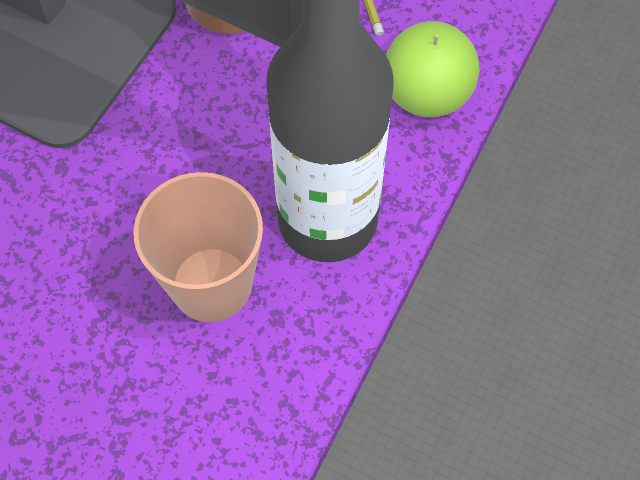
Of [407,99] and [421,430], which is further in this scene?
[421,430]

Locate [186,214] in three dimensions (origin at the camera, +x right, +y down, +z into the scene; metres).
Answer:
(-0.093, -0.018, 0.743)

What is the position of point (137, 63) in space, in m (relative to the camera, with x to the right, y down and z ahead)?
(-0.146, -0.141, 0.851)

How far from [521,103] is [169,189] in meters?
1.32

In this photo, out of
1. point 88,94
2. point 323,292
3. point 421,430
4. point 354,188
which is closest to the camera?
point 354,188

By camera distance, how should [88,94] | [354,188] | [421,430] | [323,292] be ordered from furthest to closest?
[421,430]
[88,94]
[323,292]
[354,188]

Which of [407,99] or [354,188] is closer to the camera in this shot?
[354,188]

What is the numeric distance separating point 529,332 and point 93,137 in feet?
3.52

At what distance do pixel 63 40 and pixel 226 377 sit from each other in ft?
1.03

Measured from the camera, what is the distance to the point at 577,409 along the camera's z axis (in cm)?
168.9

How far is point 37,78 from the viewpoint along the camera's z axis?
0.84m

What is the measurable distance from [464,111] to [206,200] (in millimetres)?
233

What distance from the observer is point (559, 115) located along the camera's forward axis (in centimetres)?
191.5

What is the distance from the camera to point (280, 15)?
657 millimetres

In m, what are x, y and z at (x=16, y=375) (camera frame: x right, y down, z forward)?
(-0.214, 0.096, 0.751)

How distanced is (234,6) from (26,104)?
0.786 ft

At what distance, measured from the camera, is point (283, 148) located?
0.66 metres

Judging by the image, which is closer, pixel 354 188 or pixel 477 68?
pixel 354 188

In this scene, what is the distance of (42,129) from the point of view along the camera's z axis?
32.42 inches

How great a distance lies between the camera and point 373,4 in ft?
2.88

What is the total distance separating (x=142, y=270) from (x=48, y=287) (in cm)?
6.9

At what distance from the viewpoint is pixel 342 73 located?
59.1 centimetres

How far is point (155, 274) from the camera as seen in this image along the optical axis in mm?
681
